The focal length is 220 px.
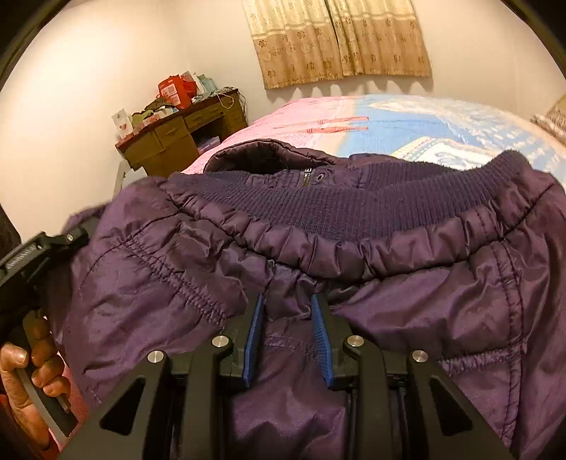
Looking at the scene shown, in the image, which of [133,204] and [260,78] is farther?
[260,78]

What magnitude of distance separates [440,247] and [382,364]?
79mm

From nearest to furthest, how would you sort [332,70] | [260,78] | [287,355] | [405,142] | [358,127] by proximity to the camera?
[287,355] → [405,142] → [358,127] → [332,70] → [260,78]

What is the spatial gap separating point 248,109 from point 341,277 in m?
2.354

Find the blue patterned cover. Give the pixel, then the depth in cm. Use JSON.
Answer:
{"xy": [442, 124], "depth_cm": 35.7}

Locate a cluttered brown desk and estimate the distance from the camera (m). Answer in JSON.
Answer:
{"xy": [177, 138], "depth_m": 1.325}

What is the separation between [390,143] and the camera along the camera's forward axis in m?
0.303

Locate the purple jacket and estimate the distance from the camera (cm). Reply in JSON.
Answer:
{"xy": [318, 248], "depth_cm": 11.6}

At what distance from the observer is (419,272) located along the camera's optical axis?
4.08 inches

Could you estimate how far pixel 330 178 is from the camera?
0.156m

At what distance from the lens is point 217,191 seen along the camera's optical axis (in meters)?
0.155

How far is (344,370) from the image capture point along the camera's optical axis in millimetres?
67

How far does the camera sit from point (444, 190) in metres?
0.112

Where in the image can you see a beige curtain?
(340,39)

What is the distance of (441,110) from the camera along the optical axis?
1.523 ft

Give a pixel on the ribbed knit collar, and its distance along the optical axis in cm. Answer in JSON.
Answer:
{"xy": [354, 198], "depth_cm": 13.2}

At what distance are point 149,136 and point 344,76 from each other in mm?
1562

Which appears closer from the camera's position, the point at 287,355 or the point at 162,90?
the point at 287,355

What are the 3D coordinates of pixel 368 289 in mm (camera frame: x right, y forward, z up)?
(44, 108, -24)

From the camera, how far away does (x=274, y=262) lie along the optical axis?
0.402 ft

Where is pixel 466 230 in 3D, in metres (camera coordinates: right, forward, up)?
(0.112, 0.099, 0.009)

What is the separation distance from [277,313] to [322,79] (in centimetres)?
195.8
